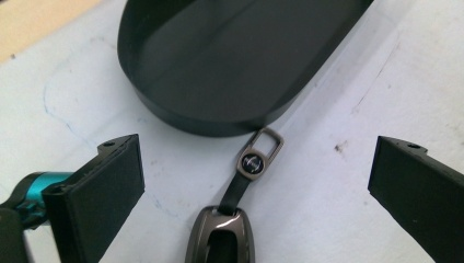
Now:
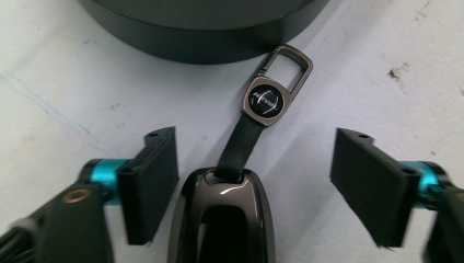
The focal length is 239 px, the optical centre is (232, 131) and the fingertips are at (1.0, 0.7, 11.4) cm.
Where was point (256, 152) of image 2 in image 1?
[245, 197]
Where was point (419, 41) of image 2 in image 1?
[355, 127]
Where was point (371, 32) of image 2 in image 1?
[323, 120]
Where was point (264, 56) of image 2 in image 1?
[252, 133]
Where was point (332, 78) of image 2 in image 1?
[297, 149]
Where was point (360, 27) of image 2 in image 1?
[316, 117]
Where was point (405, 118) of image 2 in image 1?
[346, 178]
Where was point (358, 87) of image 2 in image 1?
[314, 156]
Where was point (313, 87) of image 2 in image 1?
[284, 154]
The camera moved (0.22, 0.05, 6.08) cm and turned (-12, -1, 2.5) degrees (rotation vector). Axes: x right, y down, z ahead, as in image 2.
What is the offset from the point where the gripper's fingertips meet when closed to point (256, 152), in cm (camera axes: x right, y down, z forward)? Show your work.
Same point in image 1: (245, 197)
Lens distortion: small
Corrected for the turn = (245, 197) rotated by (12, 1, -2.5) degrees = (250, 145)
Shift in y = 145 − 152 = -7 px, too small to triangulate
Depth by eye ≈ 11.2 cm
Right of the camera = (x − centre x) × depth / focal length = (256 − 232) × 11.2 / 239 = 1.1 cm
Down from the camera = (y − centre y) × depth / focal length = (152 − 131) × 11.2 / 239 = 1.0 cm
Offset = (right, down, depth) − fingertips = (1.1, 1.0, 11.2) − (1.0, 0.7, 11.4) = (0.1, 0.3, -0.2) cm
If I closed now, would that point be between the fingertips? yes
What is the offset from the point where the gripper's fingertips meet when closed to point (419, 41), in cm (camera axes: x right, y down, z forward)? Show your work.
Same point in image 1: (355, 127)
Lens distortion: small
Corrected for the turn = (355, 127) rotated by (12, 1, -2.5) degrees = (363, 70)
Shift in x = 363 − 419 = -56 px
Pixels from centre = 363 − 232 = 131 px
Depth = (focal length × move right − pixels from centre × move ahead) / shift = (239 × 0.22 − 131 × 6.08) / (-56) = (52.58 − 796.48) / (-56) = -743.9 / (-56) = 13.3 cm
Right of the camera ≈ 10.6 cm
Down from the camera ≈ -5.1 cm
Offset = (right, down, depth) − fingertips = (10.6, -5.1, 13.3) − (1.0, 0.7, 11.4) = (9.6, -5.8, 1.9) cm
If I closed now, would that point be between the fingertips? no
